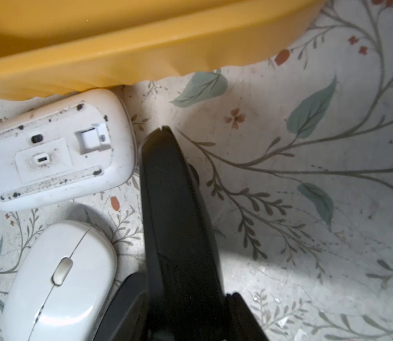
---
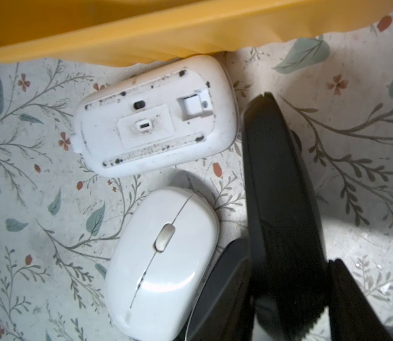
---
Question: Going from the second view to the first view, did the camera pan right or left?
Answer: right

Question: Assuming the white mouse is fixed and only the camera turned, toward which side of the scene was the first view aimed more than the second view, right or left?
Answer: right

